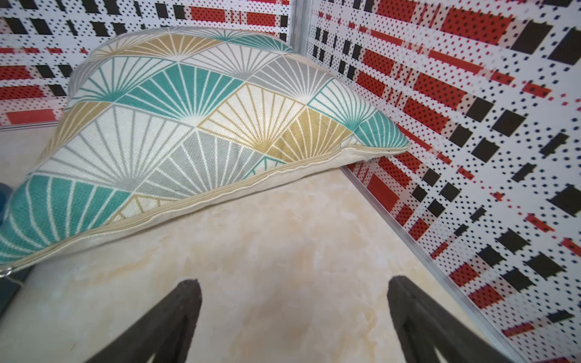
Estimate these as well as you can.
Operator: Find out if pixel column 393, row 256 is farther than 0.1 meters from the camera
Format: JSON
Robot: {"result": true}
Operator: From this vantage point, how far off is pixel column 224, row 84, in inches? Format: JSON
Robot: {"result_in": 8.8}
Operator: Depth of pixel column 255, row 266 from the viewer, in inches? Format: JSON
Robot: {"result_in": 9.6}
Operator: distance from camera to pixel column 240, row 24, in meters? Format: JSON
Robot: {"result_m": 0.469}
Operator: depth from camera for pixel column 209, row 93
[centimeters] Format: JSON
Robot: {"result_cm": 21.5}
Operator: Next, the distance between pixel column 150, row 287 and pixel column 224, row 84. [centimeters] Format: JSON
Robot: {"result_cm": 22.0}
